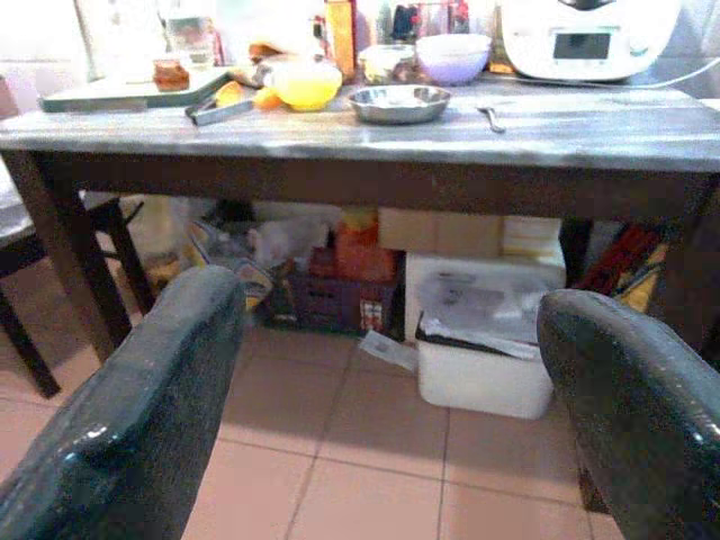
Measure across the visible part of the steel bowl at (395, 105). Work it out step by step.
Actual size: about 13.2 cm
Endpoints: (352, 105), (447, 105)
Size in the image = 447 - 352 = 95 px
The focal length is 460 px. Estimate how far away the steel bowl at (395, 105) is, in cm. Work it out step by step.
Distance from the camera = focal length * actual size / size in the image = 460 * 13.2 / 95 = 63.9 cm
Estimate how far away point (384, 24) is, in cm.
106.2
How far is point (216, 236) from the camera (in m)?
1.19
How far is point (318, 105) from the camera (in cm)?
71.5
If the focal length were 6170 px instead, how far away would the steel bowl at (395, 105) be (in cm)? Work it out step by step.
Distance from the camera = focal length * actual size / size in the image = 6170 * 13.2 / 95 = 857.3 cm
